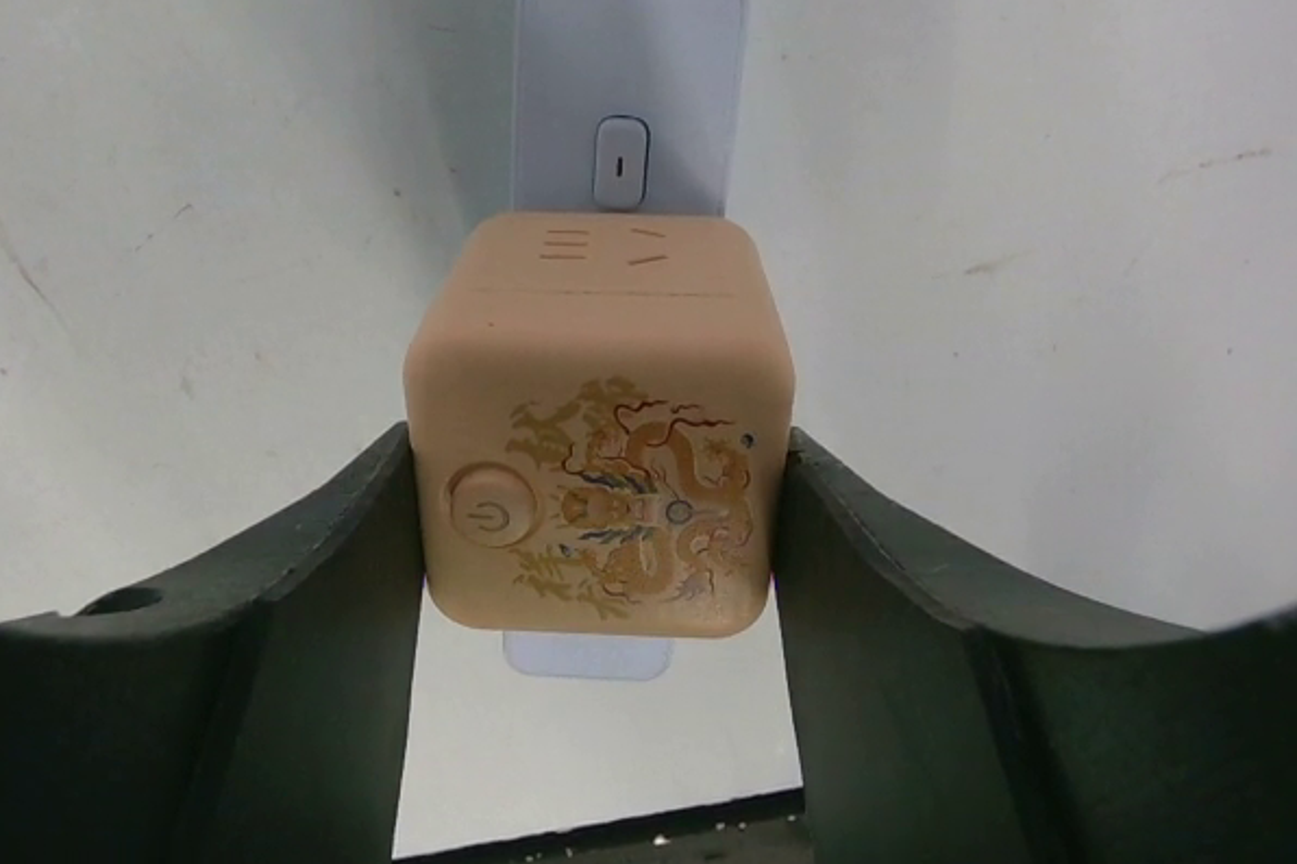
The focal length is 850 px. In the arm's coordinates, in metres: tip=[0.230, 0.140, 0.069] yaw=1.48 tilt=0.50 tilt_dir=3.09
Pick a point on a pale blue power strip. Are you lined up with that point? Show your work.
Pale blue power strip: at (625, 62)
Where the gripper would land: (603, 446)
Gap right in the image ≈ 0.004 m
Gap up in the image ≈ 0.061 m
Image right, in the arm's axes = (cos(yaw), sin(yaw)) = (cos(1.48), sin(1.48)) = (0.091, 0.996)
Image up, in the arm's axes = (-sin(yaw), cos(yaw)) = (-0.996, 0.091)
Move = gap right × image right + gap up × image up = 0.004 × (0.091, 0.996) + 0.061 × (-0.996, 0.091) = (-0.060, 0.010) m
New position = tip + move = (0.230, 0.140) + (-0.060, 0.010) = (0.170, 0.150) m
Length of the move = √((-0.060)² + 0.010²) = 0.061 m
Lined up (within 0.02 m)? 0.061 ≥ 0.02, so no
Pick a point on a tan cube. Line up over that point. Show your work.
Tan cube: at (601, 453)
Where the gripper would land: (603, 446)
Gap right in the image ≈ 0.001 m
Gap up in the image ≈ 0.012 m
Image right, in the arm's axes = (cos(yaw), sin(yaw)) = (cos(1.48), sin(1.48)) = (0.091, 0.996)
Image up, in the arm's axes = (-sin(yaw), cos(yaw)) = (-0.996, 0.091)
Move = gap right × image right + gap up × image up = 0.001 × (0.091, 0.996) + 0.012 × (-0.996, 0.091) = (-0.012, 0.002) m
New position = tip + move = (0.230, 0.140) + (-0.012, 0.002) = (0.218, 0.142) m
Length of the move = √((-0.012)² + 0.002²) = 0.012 m
Lined up to begin with (within 0.02 m)? 0.012 < 0.02, so yes
